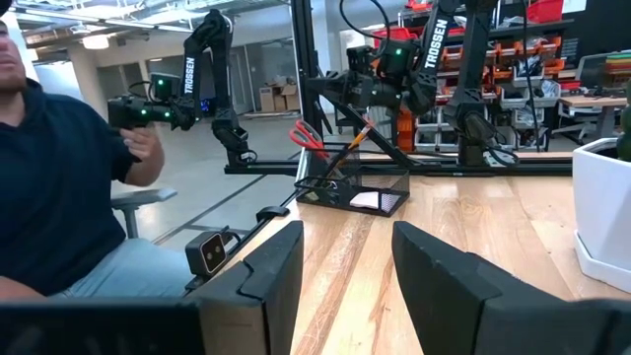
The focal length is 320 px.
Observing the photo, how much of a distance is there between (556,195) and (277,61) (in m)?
4.75

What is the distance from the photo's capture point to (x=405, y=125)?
8.198 feet

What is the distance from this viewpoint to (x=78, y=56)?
471.1cm

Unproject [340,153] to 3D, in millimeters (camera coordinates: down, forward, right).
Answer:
(-53, 667, 50)

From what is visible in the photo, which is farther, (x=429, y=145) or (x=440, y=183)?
(x=429, y=145)

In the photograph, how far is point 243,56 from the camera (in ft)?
15.71

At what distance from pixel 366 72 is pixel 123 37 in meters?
5.39

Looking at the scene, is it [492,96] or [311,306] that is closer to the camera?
[311,306]

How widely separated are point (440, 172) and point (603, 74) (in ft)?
7.65

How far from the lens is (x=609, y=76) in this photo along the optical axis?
83.44 inches

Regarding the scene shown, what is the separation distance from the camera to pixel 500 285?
0.06 metres

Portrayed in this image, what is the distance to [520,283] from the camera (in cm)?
6.2

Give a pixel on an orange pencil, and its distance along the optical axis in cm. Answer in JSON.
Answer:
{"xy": [357, 139], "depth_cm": 65.7}

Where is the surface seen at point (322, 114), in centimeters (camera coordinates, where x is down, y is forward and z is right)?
(-15.5, 77.4, 1.5)

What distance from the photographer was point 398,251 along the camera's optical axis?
9.7cm

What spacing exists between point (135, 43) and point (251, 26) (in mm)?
1779

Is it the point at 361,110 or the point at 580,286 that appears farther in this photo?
the point at 361,110

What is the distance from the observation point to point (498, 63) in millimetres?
2006
